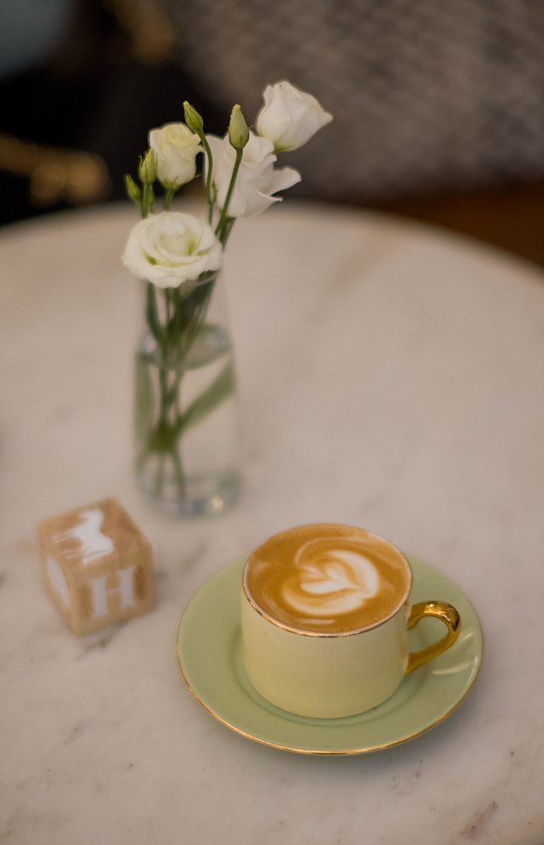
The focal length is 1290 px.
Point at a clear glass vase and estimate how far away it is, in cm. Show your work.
Position in the image: (187, 401)
Opposite edges: (185, 284), (189, 515)
Size in the image = √((189 - 185)² + (515 - 284)²) = 231 px
True size ≈ 13.4 cm
Distance = focal length · true size / size in the image = 1290 · 13.4 / 231 = 74.8 cm
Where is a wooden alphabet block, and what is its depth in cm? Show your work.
Position in the image: (96, 565)
Opposite edges: (76, 509), (116, 621)
Size in the image = √((116 - 76)² + (621 - 509)²) = 119 px
True size ≈ 6.3 cm
Distance = focal length · true size / size in the image = 1290 · 6.3 / 119 = 68.3 cm
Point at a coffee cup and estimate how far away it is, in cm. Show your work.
Position in the image: (331, 620)
Opposite edges: (241, 590), (440, 653)
Size in the image = √((440 - 241)² + (653 - 590)²) = 209 px
True size ≈ 10.0 cm
Distance = focal length · true size / size in the image = 1290 · 10.0 / 209 = 61.7 cm
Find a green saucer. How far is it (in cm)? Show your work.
Position in the image: (312, 734)
Opposite edges: (179, 666), (475, 678)
Size in the image = √((475 - 179)² + (678 - 666)²) = 296 px
True size ≈ 14.6 cm
Distance = focal length · true size / size in the image = 1290 · 14.6 / 296 = 63.6 cm
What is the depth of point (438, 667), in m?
0.646
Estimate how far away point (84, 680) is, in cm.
66.5
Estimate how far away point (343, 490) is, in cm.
79.5
